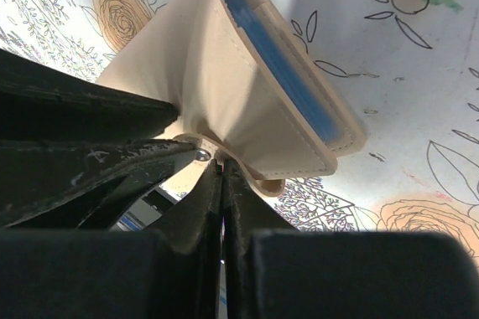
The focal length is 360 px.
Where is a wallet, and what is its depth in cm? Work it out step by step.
Position in the image: (216, 59)
Opposite edges: (157, 12), (320, 175)
Size in pixels = √((320 − 157)² + (175 − 12)²) = 231 px
True size ≈ 8.0 cm
Distance from the camera = focal length × true size / size in pixels = 360 × 8.0 / 231 = 12.5 cm
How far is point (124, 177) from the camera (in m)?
0.11
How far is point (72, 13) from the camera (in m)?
0.18
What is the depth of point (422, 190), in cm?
12.0
